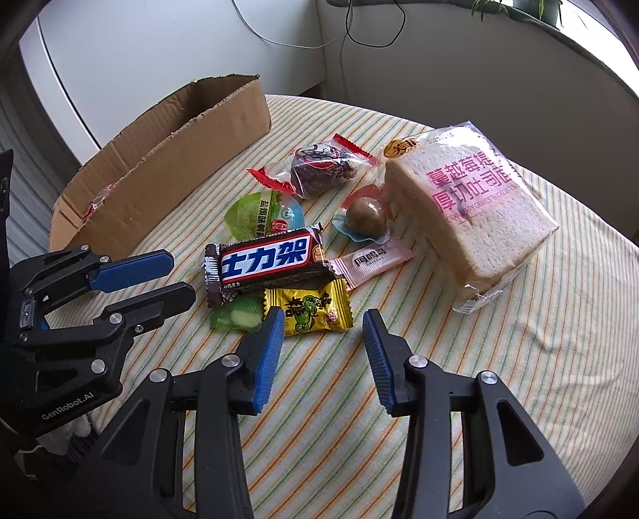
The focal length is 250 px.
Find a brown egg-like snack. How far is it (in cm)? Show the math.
Pixel: (364, 213)
Edge pixels: (346, 217), (386, 217)
Size in pixels = 386 - 346 = 40 px
Real size: about 2.5 cm
Distance = focal length * real size / size in pixels = 250 * 2.5 / 40 = 15.6 cm
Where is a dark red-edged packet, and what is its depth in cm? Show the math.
Pixel: (282, 258)
Edge pixels: (259, 238), (270, 287)
Size in pixels = sqrt((270 - 259)^2 + (287 - 238)^2) = 50 px
Real size: about 2.9 cm
Distance = focal length * real size / size in pixels = 250 * 2.9 / 50 = 14.5 cm
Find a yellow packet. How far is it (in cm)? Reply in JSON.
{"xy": [309, 310], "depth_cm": 12.6}
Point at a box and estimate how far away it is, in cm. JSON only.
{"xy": [183, 139], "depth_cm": 16.0}
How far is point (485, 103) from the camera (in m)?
0.400
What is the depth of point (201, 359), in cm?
12.4
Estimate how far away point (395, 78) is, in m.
0.493
